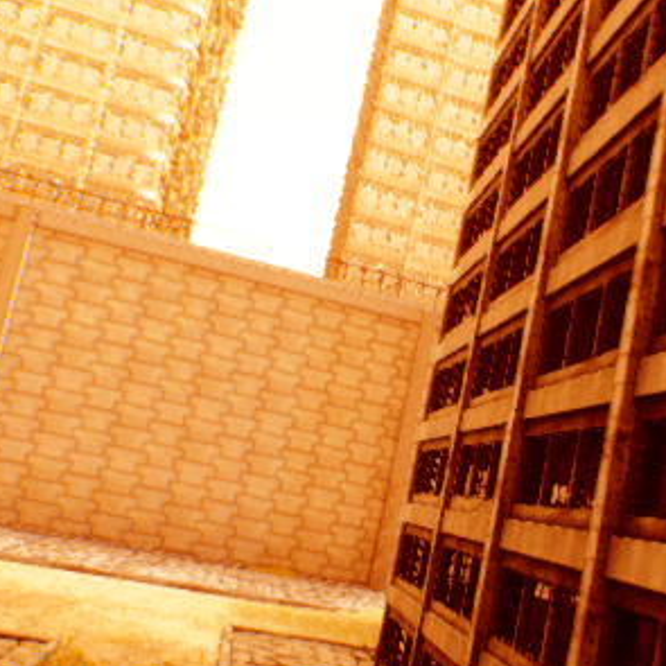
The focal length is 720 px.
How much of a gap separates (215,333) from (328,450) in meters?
10.1

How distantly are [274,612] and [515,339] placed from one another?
19.8m

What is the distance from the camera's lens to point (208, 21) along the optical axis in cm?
6545

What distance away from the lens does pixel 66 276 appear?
45953 millimetres

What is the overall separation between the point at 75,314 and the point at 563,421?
1456 inches

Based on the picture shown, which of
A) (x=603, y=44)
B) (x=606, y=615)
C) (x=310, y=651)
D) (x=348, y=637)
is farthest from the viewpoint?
(x=348, y=637)

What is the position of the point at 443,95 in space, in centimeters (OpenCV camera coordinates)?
(947, -1889, 6142)

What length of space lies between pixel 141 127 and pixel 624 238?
165 feet

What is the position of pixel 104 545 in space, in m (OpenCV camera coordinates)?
(-13.00, 12.58, 42.52)

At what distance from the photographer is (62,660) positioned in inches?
825

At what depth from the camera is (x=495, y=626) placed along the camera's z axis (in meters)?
15.2

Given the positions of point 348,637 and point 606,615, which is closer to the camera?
point 606,615

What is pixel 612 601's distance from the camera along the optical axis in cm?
1063

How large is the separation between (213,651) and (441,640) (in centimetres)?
1069

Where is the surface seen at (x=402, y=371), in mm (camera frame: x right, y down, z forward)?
(4812, 2762, 47230)

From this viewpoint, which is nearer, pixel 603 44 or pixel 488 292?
pixel 603 44

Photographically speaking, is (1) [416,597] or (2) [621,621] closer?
(2) [621,621]

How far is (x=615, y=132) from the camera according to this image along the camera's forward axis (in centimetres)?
1537

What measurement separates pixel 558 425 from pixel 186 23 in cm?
5423

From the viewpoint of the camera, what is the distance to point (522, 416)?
16.4 meters

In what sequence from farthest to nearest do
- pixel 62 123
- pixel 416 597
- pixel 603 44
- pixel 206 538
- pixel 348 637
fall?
pixel 62 123 → pixel 206 538 → pixel 348 637 → pixel 416 597 → pixel 603 44

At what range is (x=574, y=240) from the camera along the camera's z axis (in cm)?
1750

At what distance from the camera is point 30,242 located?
151 ft
